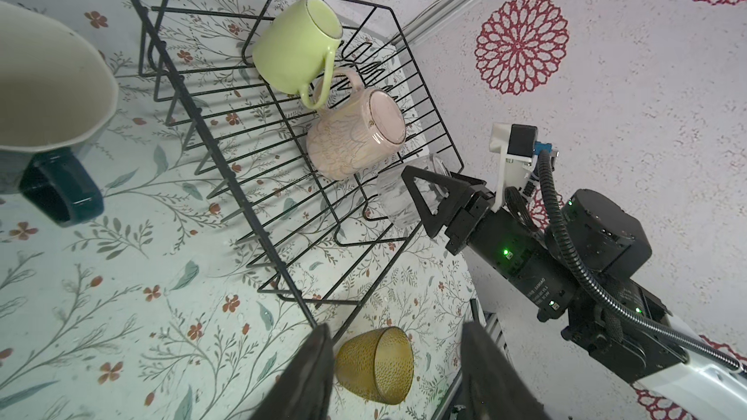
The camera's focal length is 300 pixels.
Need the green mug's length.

approximately 12.1 cm

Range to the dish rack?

approximately 36.5 cm

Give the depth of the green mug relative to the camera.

approximately 36.7 cm

